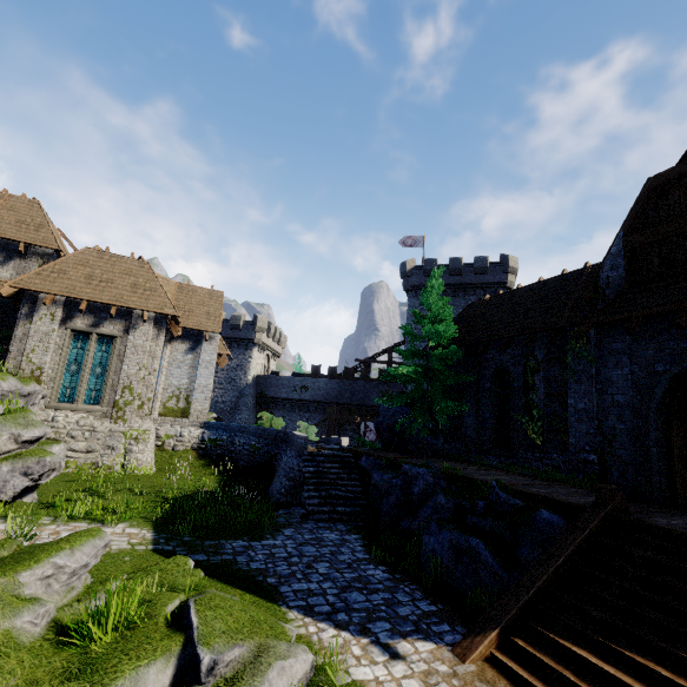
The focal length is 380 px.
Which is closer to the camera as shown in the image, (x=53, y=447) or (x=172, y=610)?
(x=172, y=610)

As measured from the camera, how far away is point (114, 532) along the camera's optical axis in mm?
10001

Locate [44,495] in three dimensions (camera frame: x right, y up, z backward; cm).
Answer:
(-1021, -520, -1320)

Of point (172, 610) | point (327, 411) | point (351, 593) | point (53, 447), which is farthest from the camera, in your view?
point (327, 411)

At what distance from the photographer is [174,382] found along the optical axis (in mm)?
22585

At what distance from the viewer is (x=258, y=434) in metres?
19.5

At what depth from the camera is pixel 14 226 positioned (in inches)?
802

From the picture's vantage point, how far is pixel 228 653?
5023 mm

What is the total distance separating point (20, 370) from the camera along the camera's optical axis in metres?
17.1

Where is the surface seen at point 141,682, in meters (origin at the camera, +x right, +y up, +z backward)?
(-2.39, -4.05, -4.59)

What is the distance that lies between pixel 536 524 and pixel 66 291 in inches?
823

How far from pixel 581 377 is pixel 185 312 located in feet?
69.5

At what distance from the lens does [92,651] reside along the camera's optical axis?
4943 mm

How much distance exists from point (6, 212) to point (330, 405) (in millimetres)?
30816

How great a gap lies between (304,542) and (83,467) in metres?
12.6

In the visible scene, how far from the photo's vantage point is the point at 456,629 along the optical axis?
6783 millimetres

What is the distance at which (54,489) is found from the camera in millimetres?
14089

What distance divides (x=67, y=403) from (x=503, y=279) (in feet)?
117

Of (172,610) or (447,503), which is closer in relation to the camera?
(172,610)

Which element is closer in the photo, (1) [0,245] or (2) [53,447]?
(2) [53,447]

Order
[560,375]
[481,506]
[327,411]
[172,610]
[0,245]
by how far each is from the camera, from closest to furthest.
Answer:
[172,610]
[481,506]
[560,375]
[0,245]
[327,411]

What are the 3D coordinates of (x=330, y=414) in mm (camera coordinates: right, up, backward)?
(-1282, -7336, -39163)

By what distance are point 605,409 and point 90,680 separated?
12388mm
